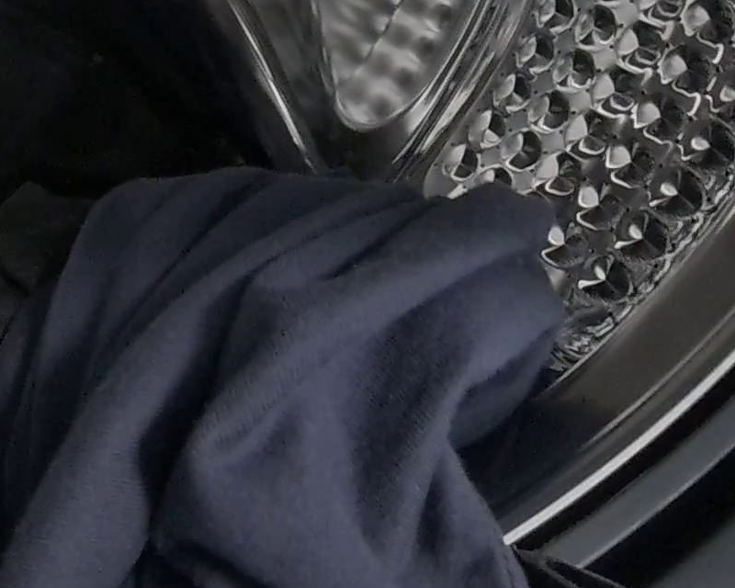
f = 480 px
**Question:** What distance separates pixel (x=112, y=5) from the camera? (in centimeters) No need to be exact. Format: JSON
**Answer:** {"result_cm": 17}

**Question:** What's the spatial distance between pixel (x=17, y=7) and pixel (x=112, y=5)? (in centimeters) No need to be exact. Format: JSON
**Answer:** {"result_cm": 4}

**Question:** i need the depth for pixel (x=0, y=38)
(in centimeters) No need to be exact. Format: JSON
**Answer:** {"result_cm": 16}

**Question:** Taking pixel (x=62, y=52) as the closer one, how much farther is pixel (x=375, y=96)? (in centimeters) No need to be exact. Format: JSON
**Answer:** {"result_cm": 10}

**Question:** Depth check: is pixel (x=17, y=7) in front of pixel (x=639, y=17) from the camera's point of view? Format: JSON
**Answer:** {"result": true}

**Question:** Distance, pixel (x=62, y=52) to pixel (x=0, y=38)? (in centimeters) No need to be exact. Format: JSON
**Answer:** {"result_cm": 3}

